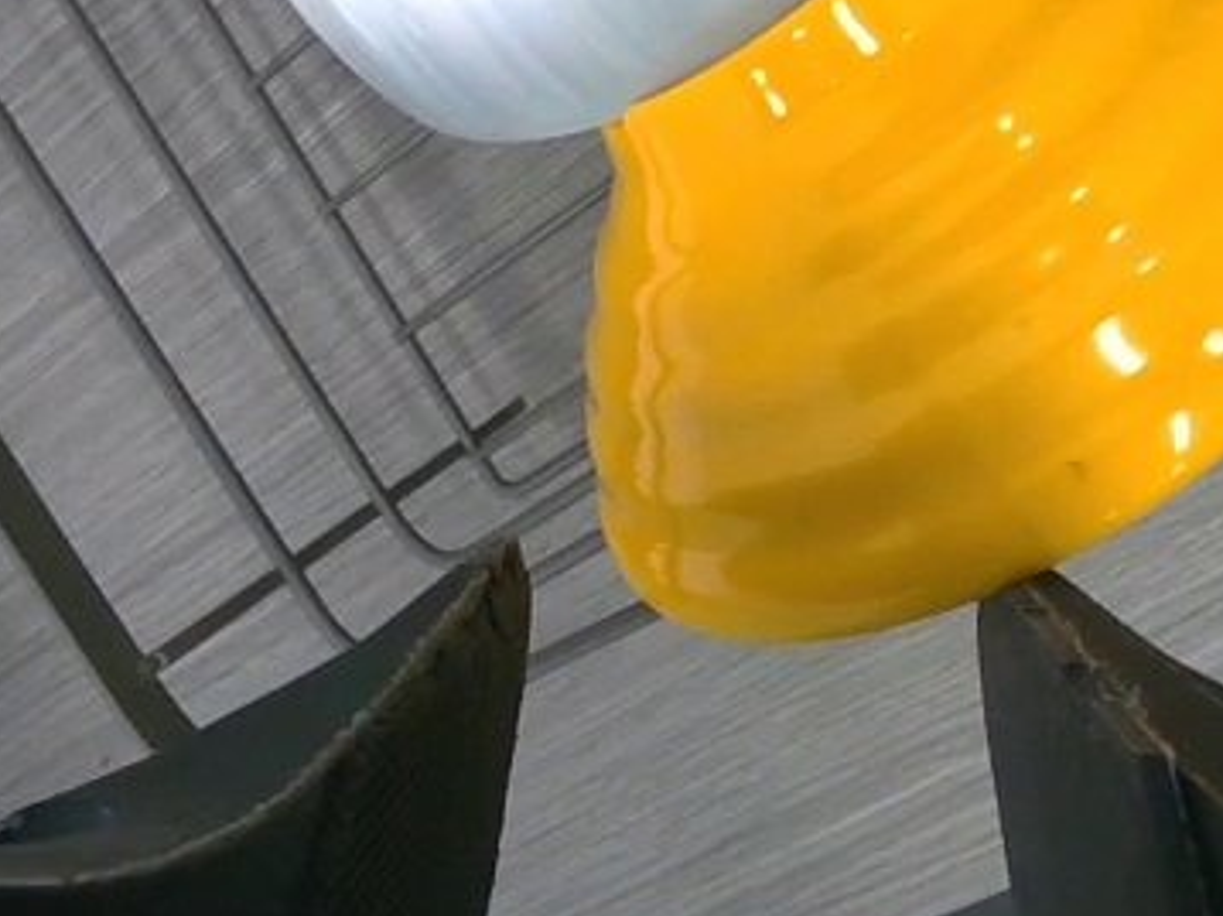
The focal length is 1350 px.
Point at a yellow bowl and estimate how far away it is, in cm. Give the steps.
Position in the image: (992, 244)
Endpoints: (814, 0), (1170, 493)
Size in pixels = √((1170 - 814)² + (493 - 0)²) = 608 px
Actual size ≈ 6.3 cm
Distance = focal length · actual size / size in pixels = 1350 · 6.3 / 608 = 14.0 cm
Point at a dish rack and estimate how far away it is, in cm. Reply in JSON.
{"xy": [486, 456], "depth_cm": 30.2}
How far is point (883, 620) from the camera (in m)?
0.14
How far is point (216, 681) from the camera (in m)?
0.33
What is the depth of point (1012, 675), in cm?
12.9
